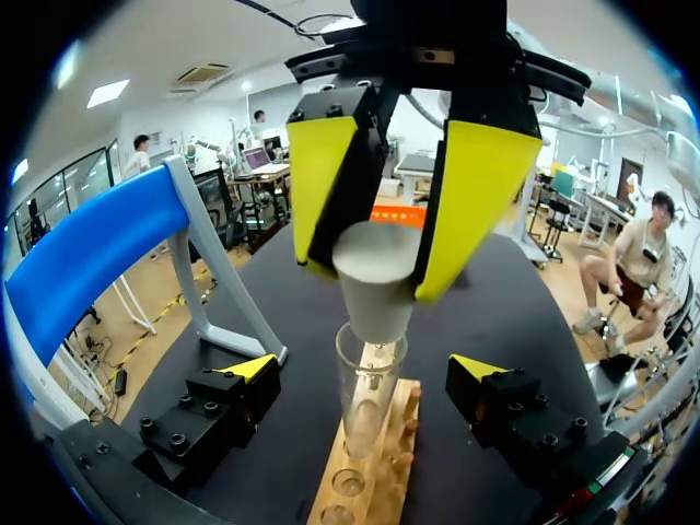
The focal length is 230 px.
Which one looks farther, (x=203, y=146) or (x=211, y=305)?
(x=203, y=146)

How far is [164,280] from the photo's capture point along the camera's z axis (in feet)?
5.875

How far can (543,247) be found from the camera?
201.3 cm

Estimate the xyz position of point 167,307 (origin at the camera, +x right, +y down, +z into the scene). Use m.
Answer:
(-1.636, 0.292, 1.449)

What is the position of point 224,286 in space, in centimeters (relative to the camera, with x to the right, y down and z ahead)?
(-14.2, 1.3, 21.3)

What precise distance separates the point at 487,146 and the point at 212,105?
6.216 m

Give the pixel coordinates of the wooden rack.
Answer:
[377, 481]

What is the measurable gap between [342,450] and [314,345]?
160mm

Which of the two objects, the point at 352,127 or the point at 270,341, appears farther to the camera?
the point at 270,341

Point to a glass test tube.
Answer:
(371, 393)

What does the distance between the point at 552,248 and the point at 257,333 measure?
2838mm

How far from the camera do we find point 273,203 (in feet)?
7.996

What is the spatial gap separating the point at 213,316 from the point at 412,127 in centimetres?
514.2

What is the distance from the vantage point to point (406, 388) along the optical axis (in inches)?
9.38

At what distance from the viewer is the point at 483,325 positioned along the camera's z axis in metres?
0.330

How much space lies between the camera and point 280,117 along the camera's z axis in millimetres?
4547

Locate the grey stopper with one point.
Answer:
(375, 287)

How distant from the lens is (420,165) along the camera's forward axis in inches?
67.40

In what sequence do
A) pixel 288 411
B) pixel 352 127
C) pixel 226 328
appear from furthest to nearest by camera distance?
pixel 226 328, pixel 288 411, pixel 352 127

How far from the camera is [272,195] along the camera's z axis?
2399mm
